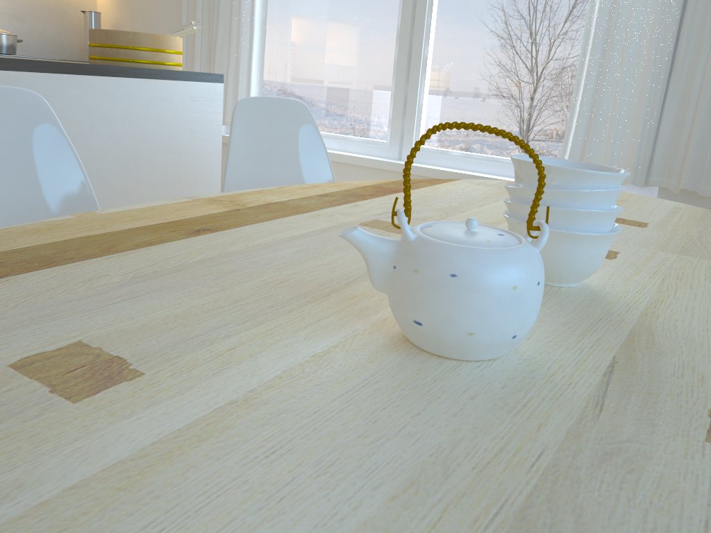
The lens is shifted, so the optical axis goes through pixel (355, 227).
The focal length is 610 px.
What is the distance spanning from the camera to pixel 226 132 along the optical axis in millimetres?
4221

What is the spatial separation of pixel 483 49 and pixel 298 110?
64.0 inches

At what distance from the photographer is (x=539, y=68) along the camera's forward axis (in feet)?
10.0

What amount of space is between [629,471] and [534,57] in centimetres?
292

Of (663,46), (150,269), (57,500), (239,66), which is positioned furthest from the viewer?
(239,66)

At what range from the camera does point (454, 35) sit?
3268mm

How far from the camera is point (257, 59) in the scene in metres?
3.83

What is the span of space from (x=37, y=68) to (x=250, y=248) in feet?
5.13

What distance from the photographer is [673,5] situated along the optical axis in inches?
99.3

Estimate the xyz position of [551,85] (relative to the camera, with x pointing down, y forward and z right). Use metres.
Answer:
(-0.70, 3.03, 0.97)

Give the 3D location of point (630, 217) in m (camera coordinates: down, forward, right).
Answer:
(-0.02, 1.33, 0.59)

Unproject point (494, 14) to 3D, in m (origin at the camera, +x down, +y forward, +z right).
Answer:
(-1.09, 3.13, 0.71)

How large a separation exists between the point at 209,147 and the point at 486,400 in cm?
240

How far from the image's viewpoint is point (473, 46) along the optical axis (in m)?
3.22

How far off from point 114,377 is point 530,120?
2.92m

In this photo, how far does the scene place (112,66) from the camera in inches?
88.4

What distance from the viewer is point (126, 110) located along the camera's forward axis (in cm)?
233

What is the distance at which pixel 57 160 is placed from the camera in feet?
4.44

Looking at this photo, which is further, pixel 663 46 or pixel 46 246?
pixel 663 46

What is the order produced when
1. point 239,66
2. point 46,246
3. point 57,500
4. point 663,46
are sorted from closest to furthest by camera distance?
point 57,500 → point 46,246 → point 663,46 → point 239,66

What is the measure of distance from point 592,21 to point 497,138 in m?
0.73

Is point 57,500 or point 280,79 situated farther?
point 280,79

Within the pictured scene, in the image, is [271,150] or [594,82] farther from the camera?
[594,82]
